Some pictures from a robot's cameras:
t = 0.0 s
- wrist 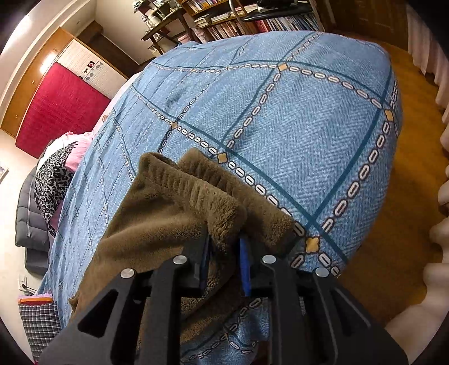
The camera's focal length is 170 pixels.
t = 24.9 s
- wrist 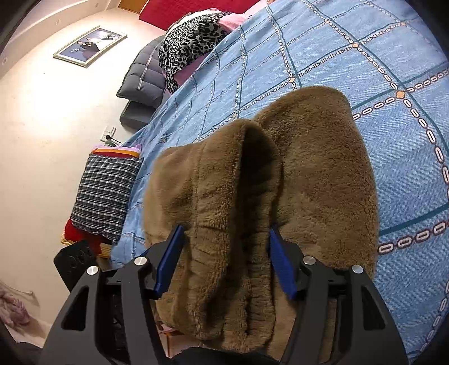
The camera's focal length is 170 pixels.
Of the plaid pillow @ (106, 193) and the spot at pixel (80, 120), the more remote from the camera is the spot at pixel (80, 120).
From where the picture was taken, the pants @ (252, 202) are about 11.9 centimeters away.
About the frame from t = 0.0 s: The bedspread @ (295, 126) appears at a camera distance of 14.0 centimeters.
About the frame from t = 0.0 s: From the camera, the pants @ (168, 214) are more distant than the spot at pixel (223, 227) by 4.3 centimeters.
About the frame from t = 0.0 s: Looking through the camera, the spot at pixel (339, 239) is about 9.7 centimeters away.
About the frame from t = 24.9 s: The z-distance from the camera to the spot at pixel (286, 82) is 22.5 centimeters.
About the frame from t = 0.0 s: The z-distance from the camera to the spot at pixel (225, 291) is 12.0 centimeters.
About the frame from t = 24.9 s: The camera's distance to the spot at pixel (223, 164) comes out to 10.4 centimeters.
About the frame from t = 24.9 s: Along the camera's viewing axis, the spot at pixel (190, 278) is 9.8 centimeters out.
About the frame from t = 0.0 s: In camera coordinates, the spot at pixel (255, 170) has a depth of 15.5 centimeters.
